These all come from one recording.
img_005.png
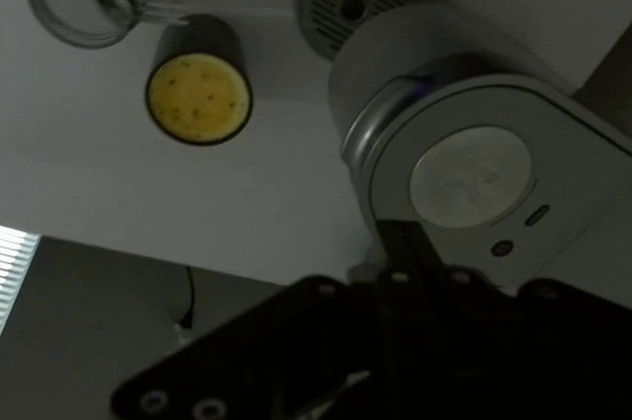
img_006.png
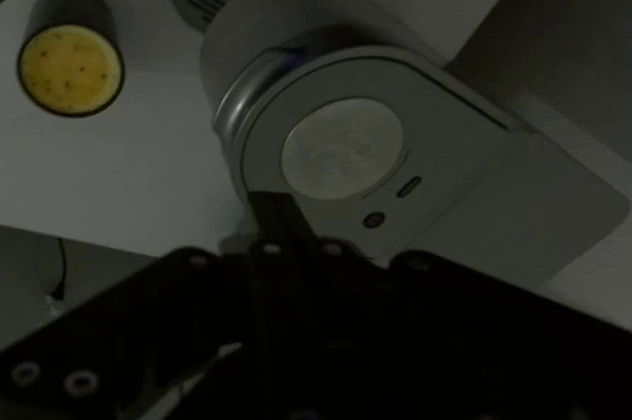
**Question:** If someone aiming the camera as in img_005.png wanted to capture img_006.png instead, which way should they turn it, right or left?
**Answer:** Right.

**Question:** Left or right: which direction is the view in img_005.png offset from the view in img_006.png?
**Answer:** Left.

